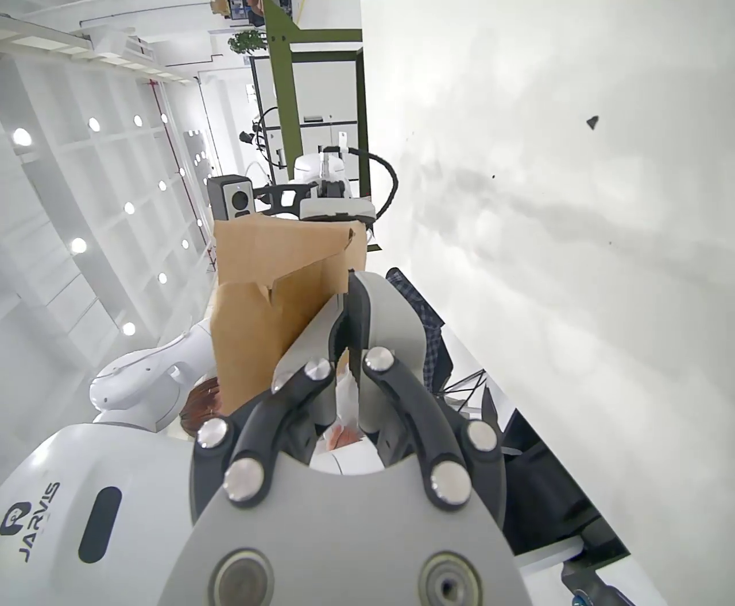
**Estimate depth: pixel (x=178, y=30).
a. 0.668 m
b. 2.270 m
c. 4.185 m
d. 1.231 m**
c. 4.185 m

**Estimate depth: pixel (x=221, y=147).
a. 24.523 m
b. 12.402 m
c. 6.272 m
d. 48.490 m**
c. 6.272 m

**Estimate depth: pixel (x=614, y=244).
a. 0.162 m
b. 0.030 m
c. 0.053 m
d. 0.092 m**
a. 0.162 m

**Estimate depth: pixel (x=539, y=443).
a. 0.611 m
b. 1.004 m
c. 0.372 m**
a. 0.611 m

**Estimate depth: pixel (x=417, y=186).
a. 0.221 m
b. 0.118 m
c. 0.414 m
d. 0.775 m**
c. 0.414 m

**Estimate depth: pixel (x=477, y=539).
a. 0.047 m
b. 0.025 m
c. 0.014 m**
a. 0.047 m

